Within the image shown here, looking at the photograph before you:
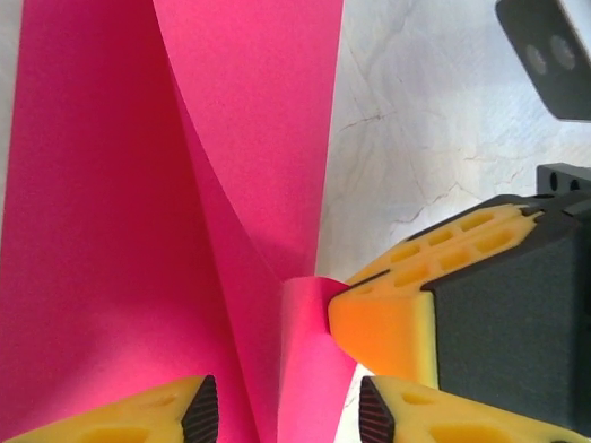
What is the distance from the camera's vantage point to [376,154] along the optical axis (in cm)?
17.9

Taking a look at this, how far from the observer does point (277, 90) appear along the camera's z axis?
136 millimetres

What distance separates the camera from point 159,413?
2.80 inches

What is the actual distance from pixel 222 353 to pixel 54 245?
2.14 inches

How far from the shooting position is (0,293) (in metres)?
0.084

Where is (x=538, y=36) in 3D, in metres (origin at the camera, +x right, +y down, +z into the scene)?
(0.068, -0.051, 0.125)

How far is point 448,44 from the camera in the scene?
0.722 feet

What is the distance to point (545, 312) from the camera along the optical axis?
105 millimetres

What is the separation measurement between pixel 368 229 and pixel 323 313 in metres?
0.049

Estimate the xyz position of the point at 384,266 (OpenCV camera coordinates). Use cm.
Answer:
(2.8, 1.4, 14.3)

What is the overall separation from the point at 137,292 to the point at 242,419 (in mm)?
55

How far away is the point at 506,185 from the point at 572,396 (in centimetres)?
21.3

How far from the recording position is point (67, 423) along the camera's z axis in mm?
68

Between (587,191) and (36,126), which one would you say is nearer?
(36,126)

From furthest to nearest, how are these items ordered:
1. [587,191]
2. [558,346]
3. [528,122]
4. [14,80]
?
[528,122] > [587,191] > [558,346] > [14,80]

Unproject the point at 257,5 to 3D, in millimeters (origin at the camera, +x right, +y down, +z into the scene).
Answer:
(-11, -62, 128)

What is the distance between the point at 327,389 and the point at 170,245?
8.3 cm

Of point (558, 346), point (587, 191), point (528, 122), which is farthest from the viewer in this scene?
point (528, 122)

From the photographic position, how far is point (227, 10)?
12.0 centimetres

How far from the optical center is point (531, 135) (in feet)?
1.097

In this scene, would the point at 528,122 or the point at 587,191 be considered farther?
the point at 528,122

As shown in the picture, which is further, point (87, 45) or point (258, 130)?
point (258, 130)

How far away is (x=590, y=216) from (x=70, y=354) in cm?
12.3
